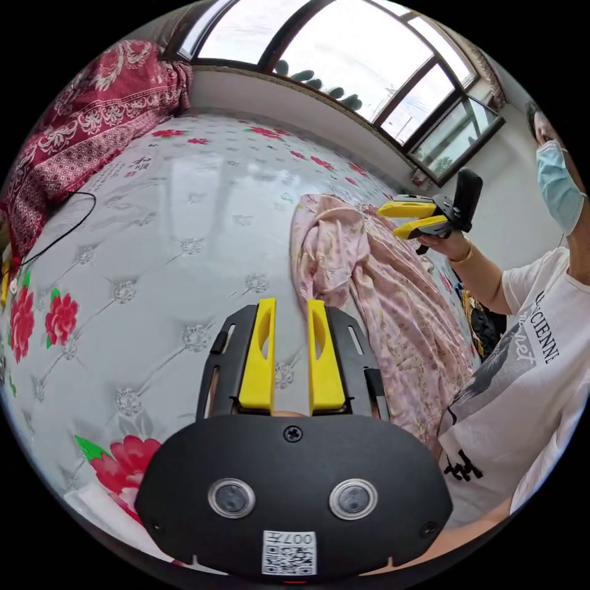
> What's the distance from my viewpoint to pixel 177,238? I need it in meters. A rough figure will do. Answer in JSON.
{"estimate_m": 0.18}
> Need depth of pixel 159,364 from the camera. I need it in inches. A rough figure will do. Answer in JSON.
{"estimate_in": 5}
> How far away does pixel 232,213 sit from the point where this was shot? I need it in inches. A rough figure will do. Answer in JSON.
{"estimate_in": 10}
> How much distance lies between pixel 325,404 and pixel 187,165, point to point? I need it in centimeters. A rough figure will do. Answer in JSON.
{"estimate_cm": 48}
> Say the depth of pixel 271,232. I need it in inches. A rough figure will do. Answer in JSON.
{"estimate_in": 10}
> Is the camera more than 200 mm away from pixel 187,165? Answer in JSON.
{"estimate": true}
